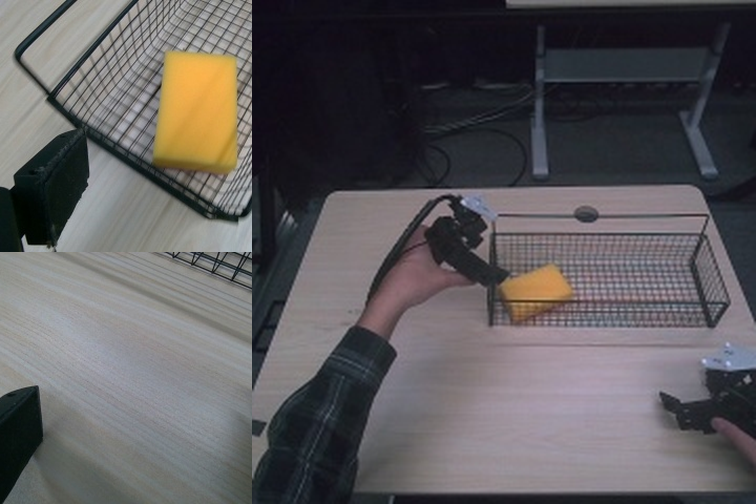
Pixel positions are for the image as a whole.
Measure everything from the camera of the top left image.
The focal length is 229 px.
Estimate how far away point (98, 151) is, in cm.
22.1
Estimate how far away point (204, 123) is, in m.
0.20
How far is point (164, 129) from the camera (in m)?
0.20
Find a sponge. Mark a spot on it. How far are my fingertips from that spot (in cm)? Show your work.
Where the fingertips would meet: at (175, 141), depth ≈ 11.4 cm
Sponge: at (199, 110), depth ≈ 20.1 cm
Forward = object depth − fingertip depth = 20.1 − 11.4 = 8.7 cm
Right of the fingertips ≈ 2.9 cm
Down from the fingertips ≈ -2.1 cm
Straight-line distance = √(forward² + right² + down²) = √(8.7² + 2.9² + (-2.1)²) = 9.4 cm
